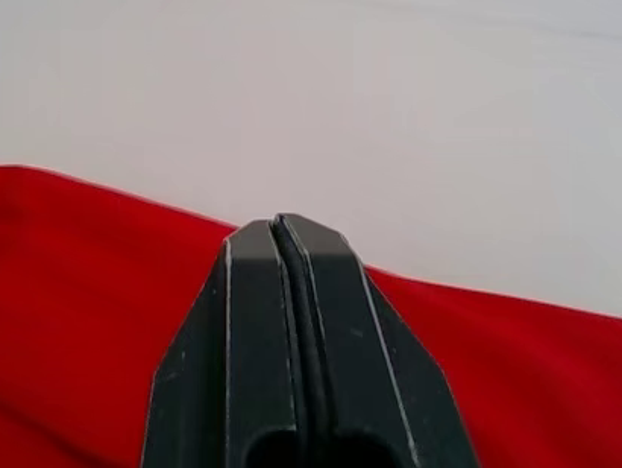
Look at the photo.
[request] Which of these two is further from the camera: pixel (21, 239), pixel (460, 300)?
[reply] Pixel (21, 239)
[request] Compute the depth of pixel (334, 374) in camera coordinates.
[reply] 0.061 metres
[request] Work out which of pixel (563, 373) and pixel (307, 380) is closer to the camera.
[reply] Pixel (307, 380)
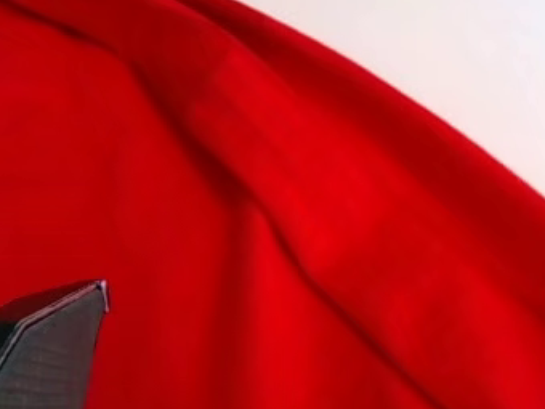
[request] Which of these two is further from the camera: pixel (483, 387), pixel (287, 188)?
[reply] Pixel (287, 188)
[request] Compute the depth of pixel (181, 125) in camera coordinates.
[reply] 0.230 metres
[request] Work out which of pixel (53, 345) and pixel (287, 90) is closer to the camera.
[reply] Pixel (53, 345)
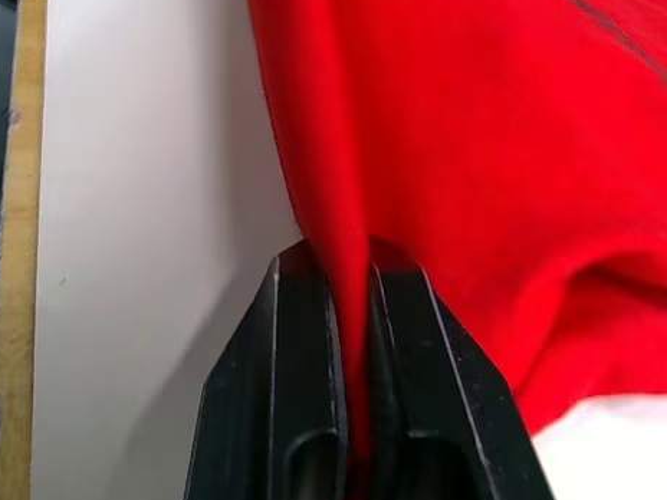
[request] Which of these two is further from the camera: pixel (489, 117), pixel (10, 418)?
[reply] Pixel (489, 117)
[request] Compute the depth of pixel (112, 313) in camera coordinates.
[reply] 0.099 metres
